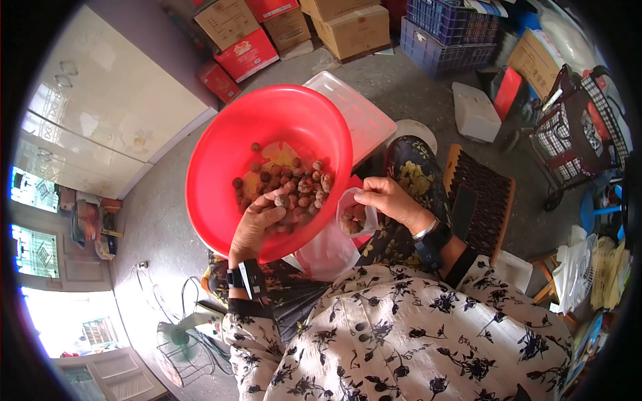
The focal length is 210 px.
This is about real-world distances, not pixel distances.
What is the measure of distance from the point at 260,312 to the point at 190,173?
46.4 centimetres

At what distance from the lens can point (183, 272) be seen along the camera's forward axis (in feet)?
3.505

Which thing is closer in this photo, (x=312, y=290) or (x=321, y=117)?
(x=312, y=290)

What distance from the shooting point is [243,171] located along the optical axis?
656 mm

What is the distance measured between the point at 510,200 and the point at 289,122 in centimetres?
77.3

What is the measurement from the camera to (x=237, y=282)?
13.05 inches

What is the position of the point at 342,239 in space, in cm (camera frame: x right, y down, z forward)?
(4.3, 9.5, 54.2)

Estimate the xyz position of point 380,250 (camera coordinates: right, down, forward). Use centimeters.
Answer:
(11.9, 10.0, 42.7)

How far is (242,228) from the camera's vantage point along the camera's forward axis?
360mm

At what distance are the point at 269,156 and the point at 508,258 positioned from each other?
891mm

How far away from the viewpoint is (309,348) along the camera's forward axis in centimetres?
24.1

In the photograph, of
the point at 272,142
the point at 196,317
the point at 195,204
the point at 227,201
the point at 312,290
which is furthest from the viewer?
the point at 196,317

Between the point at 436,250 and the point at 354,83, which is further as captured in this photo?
the point at 354,83

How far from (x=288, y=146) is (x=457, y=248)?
55.6 centimetres

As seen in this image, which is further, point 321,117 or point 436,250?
point 321,117

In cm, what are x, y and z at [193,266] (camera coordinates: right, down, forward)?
(-82.9, 38.8, 105.2)

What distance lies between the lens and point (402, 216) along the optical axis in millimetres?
363

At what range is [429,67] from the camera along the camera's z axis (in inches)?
33.94

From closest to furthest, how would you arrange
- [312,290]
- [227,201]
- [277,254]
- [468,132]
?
[277,254], [312,290], [227,201], [468,132]

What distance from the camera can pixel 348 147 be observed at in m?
0.431

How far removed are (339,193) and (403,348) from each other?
0.303 m

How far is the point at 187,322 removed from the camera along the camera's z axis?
786mm

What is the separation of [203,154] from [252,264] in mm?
432
